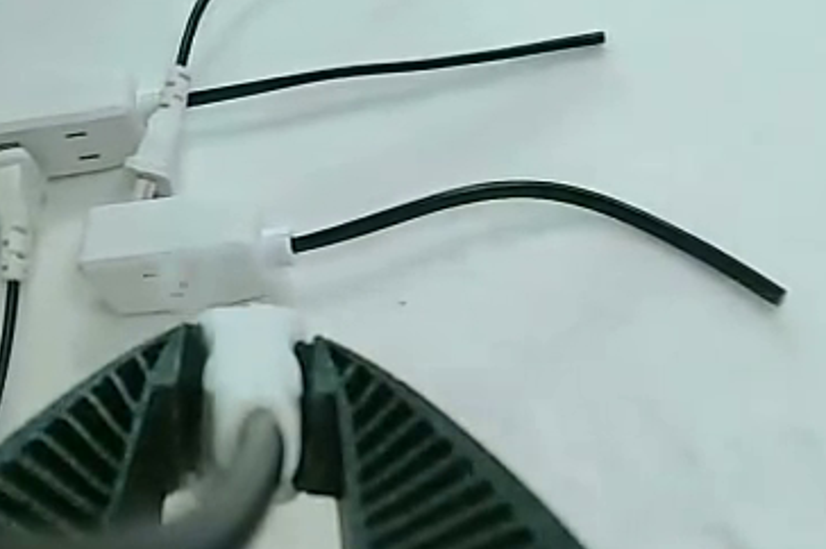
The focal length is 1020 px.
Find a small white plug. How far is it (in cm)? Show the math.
Pixel: (14, 178)
Edges: (9, 148), (29, 264)
Apparent span = √((29 - 9)² + (264 - 148)²) = 118 px
Actual span ≈ 3.6 cm
Depth = focal length · actual span / apparent span = 1020 · 3.6 / 118 = 31.1 cm
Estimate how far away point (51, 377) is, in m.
0.285
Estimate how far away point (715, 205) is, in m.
0.261
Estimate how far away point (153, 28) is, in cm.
35.0
